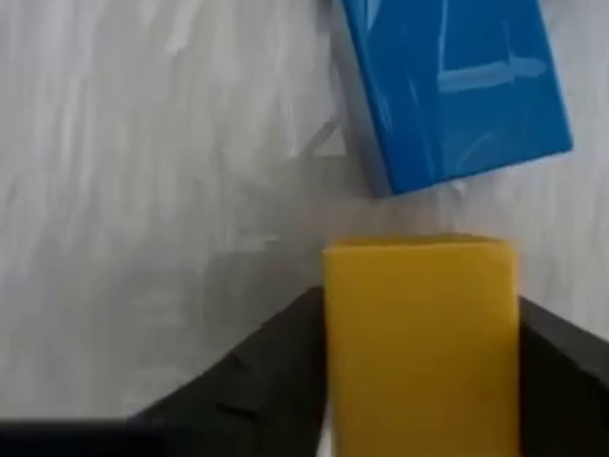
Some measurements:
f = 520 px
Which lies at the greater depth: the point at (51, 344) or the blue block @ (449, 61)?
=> The point at (51, 344)
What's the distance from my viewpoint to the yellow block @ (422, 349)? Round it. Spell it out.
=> Eight centimetres
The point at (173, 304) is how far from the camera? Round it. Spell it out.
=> Twelve centimetres
